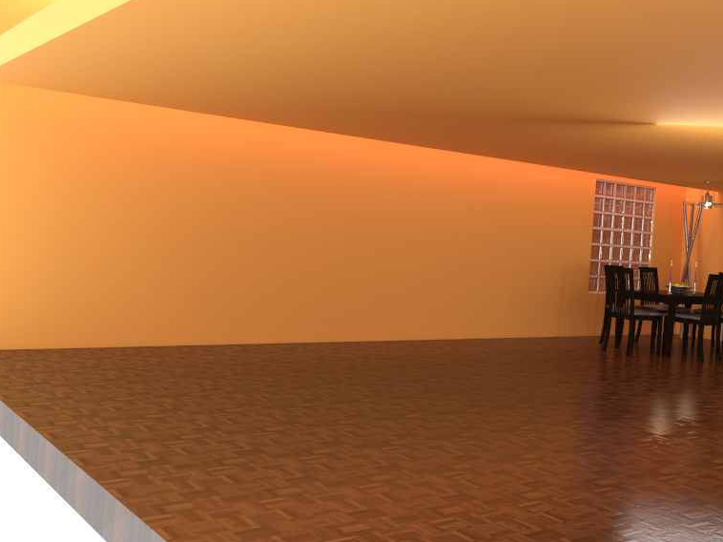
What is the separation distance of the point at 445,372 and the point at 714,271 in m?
5.17

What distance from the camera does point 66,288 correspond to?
5.94 meters

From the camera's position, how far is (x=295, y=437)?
3.89 metres

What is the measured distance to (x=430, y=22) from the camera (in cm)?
297

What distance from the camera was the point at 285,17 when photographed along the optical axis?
3.05 meters

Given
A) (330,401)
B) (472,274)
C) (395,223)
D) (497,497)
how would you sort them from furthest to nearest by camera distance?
(472,274) → (395,223) → (330,401) → (497,497)

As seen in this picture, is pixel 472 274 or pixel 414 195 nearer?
pixel 414 195

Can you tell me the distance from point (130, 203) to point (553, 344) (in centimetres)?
425

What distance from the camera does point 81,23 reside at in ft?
11.2

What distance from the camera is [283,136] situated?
6.84 m

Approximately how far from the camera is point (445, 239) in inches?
312

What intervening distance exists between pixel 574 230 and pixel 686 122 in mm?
4213

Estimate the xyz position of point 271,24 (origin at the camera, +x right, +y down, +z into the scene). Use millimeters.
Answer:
(-341, -932, 3172)

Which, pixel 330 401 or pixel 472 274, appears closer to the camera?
pixel 330 401

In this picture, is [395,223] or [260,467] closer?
[260,467]

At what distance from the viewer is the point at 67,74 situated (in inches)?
185

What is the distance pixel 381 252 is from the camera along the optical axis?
7.50 metres

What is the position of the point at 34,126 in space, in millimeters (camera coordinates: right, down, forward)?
(-2209, -979, 5726)

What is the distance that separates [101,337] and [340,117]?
2.32 m

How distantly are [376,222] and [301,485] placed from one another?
4.45m

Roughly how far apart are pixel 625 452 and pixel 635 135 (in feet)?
7.65

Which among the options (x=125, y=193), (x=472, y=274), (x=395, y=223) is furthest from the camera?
(x=472, y=274)

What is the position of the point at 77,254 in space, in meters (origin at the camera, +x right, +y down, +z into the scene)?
(-1.99, -0.12, 5.96)
